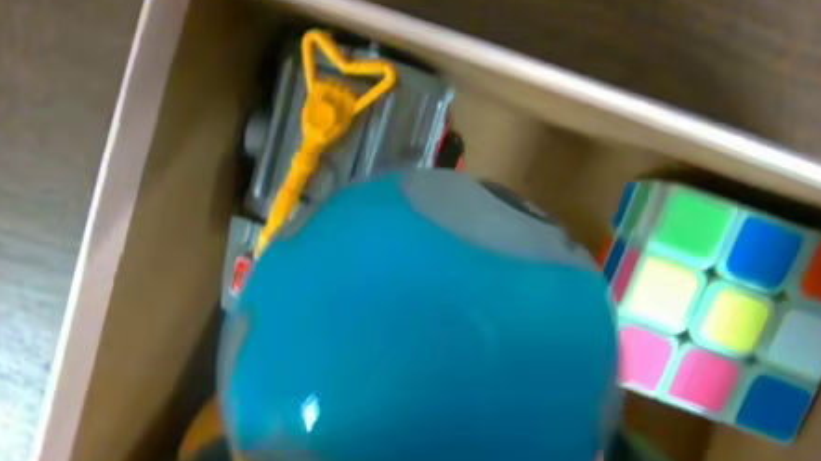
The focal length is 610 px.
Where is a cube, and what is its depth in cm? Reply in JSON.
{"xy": [738, 287], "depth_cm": 15.7}
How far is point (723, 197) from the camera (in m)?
0.164
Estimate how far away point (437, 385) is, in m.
0.082
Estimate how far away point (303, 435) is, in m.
0.083
